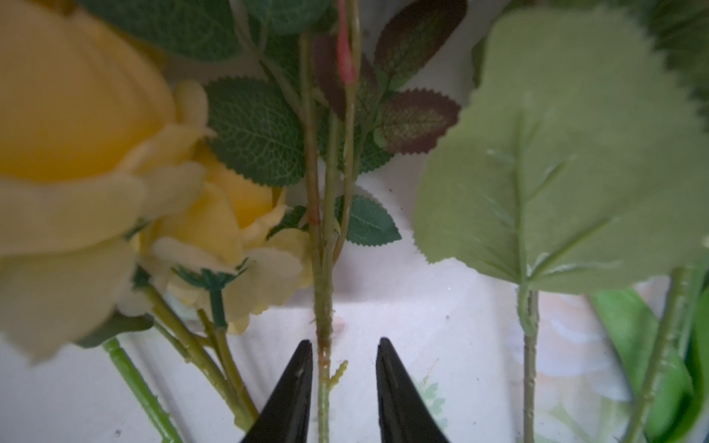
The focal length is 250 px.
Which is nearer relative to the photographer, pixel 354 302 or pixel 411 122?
pixel 411 122

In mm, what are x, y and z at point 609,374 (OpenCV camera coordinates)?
(129, 74, 122)

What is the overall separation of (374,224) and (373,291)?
0.031 metres

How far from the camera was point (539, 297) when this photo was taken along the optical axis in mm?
113

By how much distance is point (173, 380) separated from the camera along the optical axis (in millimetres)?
116

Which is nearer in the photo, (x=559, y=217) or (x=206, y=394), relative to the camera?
(x=559, y=217)

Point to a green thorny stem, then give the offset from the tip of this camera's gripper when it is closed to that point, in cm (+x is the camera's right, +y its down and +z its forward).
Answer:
(325, 306), offset (-0.8, -1.9, -0.4)

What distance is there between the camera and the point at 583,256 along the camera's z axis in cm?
6.9

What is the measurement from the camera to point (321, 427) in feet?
0.384

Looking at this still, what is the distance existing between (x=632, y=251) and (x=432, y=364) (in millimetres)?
86

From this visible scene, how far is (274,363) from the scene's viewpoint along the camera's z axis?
0.381ft

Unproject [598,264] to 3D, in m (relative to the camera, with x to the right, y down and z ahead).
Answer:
(0.071, 0.013, 0.070)

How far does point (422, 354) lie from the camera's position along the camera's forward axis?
118 mm

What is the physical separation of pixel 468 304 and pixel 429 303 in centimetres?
1.8

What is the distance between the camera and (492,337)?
0.383ft

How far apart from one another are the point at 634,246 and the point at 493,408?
104 mm

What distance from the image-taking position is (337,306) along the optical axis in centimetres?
11.2

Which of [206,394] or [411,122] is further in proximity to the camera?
[206,394]
